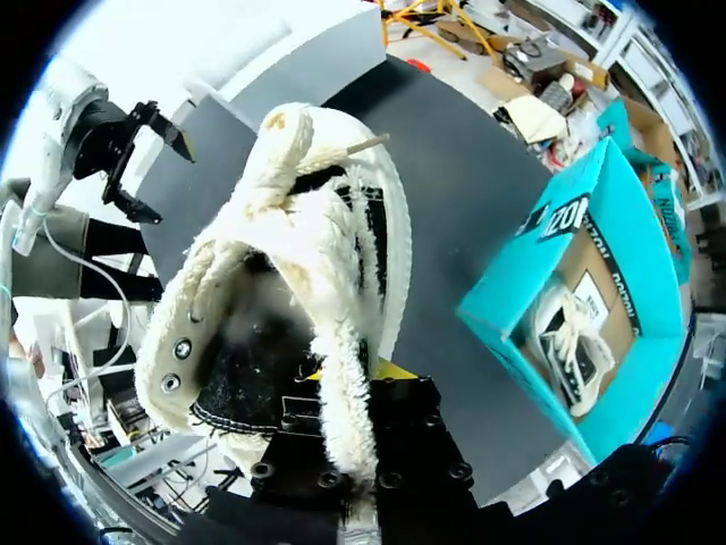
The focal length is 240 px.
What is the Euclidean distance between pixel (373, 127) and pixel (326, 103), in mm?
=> Approx. 110 mm.
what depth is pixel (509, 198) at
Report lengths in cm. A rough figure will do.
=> Approx. 30 cm.
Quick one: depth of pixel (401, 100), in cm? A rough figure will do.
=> Approx. 33 cm.
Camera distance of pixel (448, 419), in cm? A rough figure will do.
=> Approx. 30 cm.
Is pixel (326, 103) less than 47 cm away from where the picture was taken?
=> Yep.
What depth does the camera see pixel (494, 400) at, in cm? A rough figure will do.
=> Approx. 29 cm.
